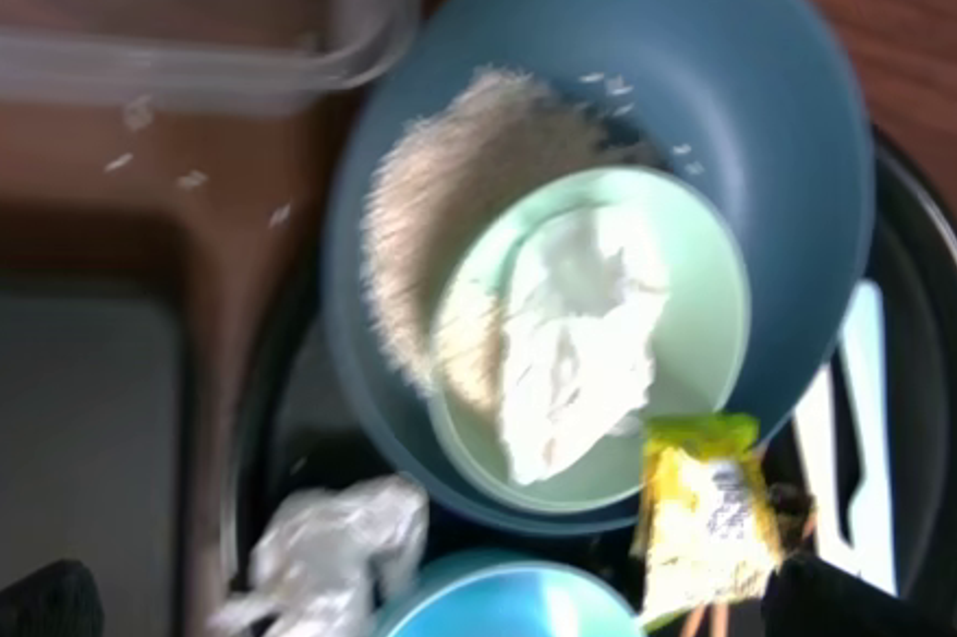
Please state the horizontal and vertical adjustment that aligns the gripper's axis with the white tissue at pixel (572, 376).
To line the gripper up with the white tissue at pixel (572, 376) in its own frame, it should move 48 millimetres to the right and 44 millimetres down.
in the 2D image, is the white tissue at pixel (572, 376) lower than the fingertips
No.
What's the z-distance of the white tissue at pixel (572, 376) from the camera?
The camera is 244 millimetres from the white tissue at pixel (572, 376).
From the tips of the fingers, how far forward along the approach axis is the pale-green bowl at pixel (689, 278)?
The pale-green bowl at pixel (689, 278) is 171 millimetres ahead.
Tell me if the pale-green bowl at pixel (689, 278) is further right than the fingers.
Yes.
